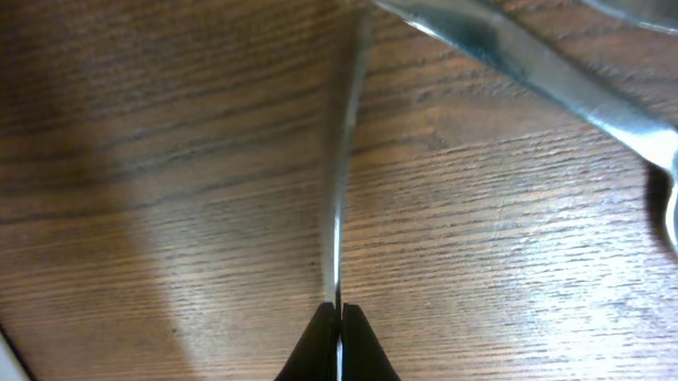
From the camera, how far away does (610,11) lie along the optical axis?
0.076 m

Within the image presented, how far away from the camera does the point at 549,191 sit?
0.091m

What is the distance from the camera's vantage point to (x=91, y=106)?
102 mm

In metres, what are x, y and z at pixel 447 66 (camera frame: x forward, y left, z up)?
(0.084, -0.026, 0.029)

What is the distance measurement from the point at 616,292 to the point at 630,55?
0.062 metres

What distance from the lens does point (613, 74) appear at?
3.13 inches

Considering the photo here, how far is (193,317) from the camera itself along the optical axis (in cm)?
12.5

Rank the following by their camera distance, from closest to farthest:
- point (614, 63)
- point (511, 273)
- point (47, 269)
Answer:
point (614, 63) → point (511, 273) → point (47, 269)

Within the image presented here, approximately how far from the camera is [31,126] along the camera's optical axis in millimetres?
108

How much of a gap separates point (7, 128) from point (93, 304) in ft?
0.217

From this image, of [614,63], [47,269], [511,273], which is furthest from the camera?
[47,269]

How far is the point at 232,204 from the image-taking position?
106 mm

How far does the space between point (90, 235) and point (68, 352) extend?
61mm

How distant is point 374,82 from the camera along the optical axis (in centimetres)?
8.8

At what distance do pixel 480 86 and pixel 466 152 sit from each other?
16 millimetres

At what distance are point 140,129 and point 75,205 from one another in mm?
39

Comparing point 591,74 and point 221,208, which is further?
point 221,208

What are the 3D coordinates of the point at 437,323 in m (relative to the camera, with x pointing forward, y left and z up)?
(0.110, -0.030, -0.041)

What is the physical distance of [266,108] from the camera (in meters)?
0.095

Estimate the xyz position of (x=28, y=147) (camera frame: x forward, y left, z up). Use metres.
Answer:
(0.111, 0.098, 0.014)

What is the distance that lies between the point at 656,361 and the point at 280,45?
0.138m

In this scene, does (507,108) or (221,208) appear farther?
(221,208)

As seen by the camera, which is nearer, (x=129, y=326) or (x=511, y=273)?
(x=511, y=273)
